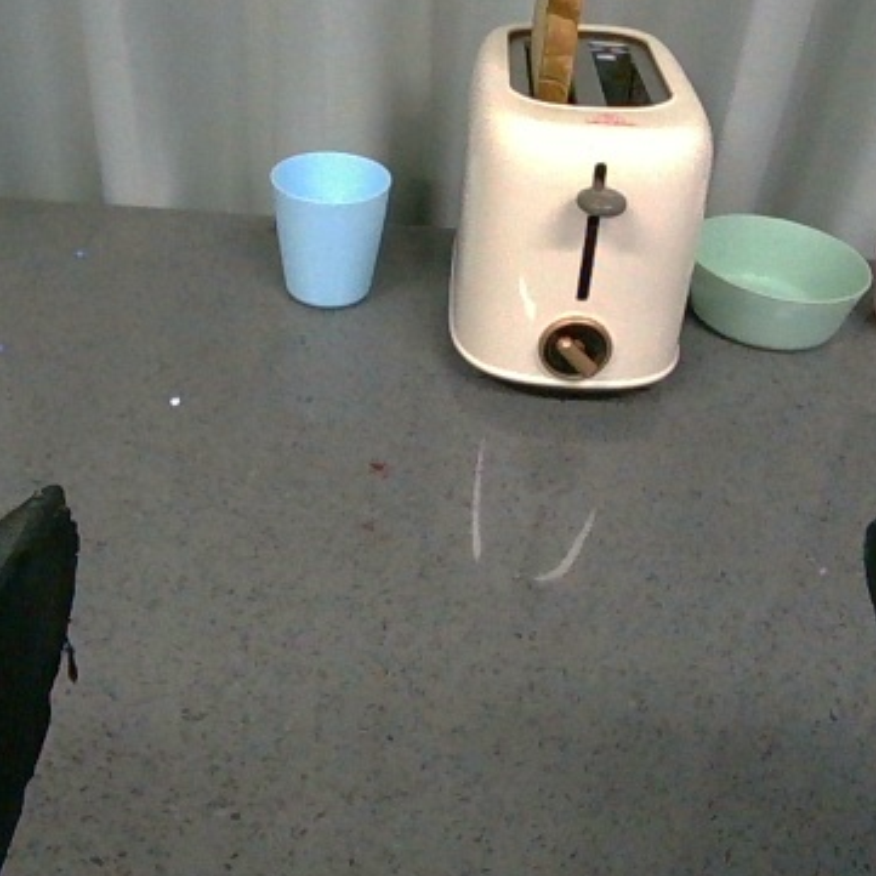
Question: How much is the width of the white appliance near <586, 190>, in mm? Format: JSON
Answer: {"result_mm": 125}

